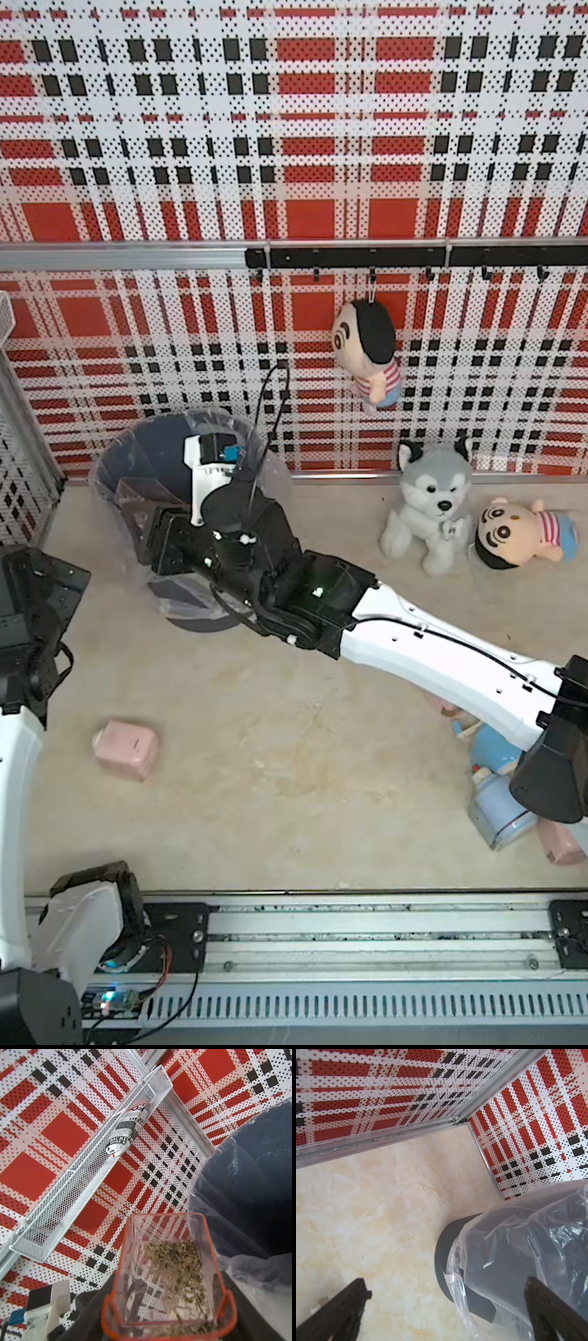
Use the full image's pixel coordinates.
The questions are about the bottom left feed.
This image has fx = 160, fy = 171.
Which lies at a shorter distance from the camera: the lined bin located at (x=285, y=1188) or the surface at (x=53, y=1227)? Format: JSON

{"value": "lined bin located at (x=285, y=1188)"}

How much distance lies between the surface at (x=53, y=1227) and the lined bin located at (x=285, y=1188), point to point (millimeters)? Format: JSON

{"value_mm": 444}

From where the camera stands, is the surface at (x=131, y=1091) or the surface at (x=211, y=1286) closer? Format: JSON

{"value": "surface at (x=211, y=1286)"}

